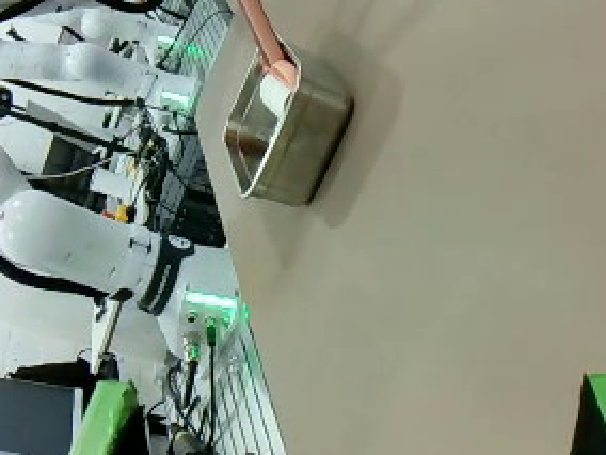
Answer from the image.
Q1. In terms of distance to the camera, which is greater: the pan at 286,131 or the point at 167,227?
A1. point at 167,227

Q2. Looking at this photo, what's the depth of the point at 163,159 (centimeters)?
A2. 237.2

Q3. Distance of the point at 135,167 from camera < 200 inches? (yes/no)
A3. yes

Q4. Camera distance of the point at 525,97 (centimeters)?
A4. 41.4

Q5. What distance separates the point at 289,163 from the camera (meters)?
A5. 0.634

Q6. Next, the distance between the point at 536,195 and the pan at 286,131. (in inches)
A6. 10.8

